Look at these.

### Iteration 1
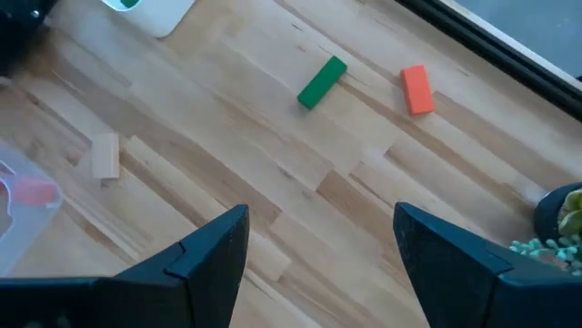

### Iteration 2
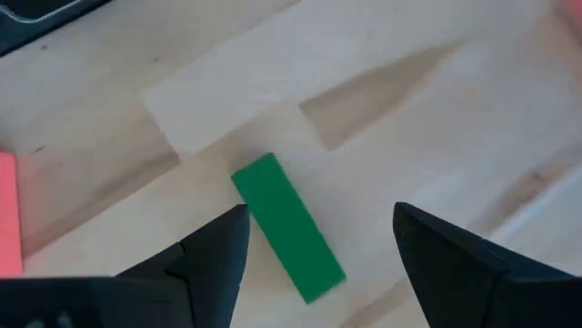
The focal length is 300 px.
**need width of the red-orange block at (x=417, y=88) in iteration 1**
About 3.4 centimeters.

